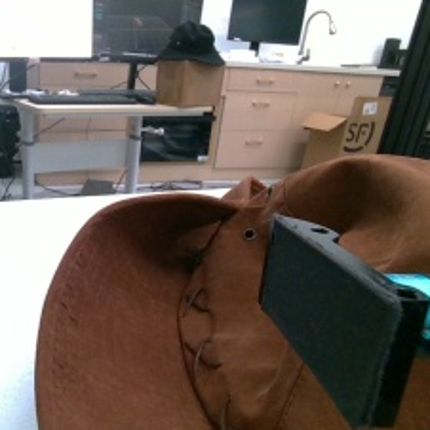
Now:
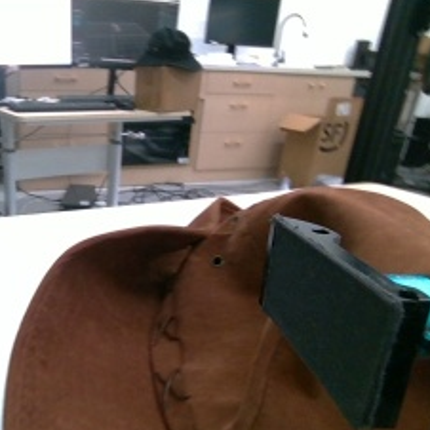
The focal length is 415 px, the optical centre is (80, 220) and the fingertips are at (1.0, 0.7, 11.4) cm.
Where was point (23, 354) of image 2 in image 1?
[55, 309]
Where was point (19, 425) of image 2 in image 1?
[52, 376]
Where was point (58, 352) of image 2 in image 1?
[88, 313]
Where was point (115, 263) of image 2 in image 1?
[143, 233]
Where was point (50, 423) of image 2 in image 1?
[81, 379]
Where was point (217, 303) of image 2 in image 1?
[249, 275]
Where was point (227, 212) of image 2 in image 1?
[255, 190]
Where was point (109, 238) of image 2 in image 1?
[141, 202]
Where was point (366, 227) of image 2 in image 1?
[417, 187]
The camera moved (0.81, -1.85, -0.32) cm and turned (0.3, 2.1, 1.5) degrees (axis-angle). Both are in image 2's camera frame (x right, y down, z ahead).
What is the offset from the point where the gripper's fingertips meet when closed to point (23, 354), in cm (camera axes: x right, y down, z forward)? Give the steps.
In image 1: (55, 309)
Lens distortion: small
Corrected for the turn = (55, 309) rotated by (-0.3, -2.1, -1.5) degrees = (42, 312)
Disparity in y = 312 − 354 = -42 px
Pixels from centre = 312 − 220 = 92 px
Depth = (focal length × move down − pixels from centre × move ahead) / disparity = (415 × (-1.85) − 92 × (-0.32)) / (-42) = (-767.75 − (-29.44)) / (-42) = -738.31 / (-42) = 17.6 cm
Right of the camera = (x − centre x) × depth / focal length = (23 − 80) × 17.6 / 415 = -2.4 cm
Down from the camera = (y − centre y) × depth / focal length = (354 − 220) × 17.6 / 415 = 5.7 cm
Offset = (right, down, depth) − fingertips = (-2.4, 5.7, 17.6) − (1.0, 0.7, 11.4) = (-3.4, 5.0, 6.2) cm
Would closing now pinch that exact spot? no
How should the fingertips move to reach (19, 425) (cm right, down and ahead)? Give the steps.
In image 1: (52, 376)
Lens distortion: small
Corrected for the turn = (52, 376) rotated by (-0.3, -2.1, -1.5) degrees = (41, 380)
Disparity in y = 380 − 425 = -45 px
Pixels from centre = 380 − 220 = 160 px
Depth = (focal length × move down − pixels from centre × move ahead) / disparity = (415 × (-1.85) − 160 × (-0.32)) / (-45) = (-767.75 − (-51.2)) / (-45) = -716.55 / (-45) = 15.9 cm
Right of the camera = (x − centre x) × depth / focal length = (19 − 80) × 15.9 / 415 = -2.3 cm
Down from the camera = (y − centre y) × depth / focal length = (425 − 220) × 15.9 / 415 = 7.9 cm
Offset = (right, down, depth) − fingertips = (-2.3, 7.9, 15.9) − (1.0, 0.7, 11.4) = (-3.3, 7.2, 4.5) cm
Would closing now pinch that exact spot? no
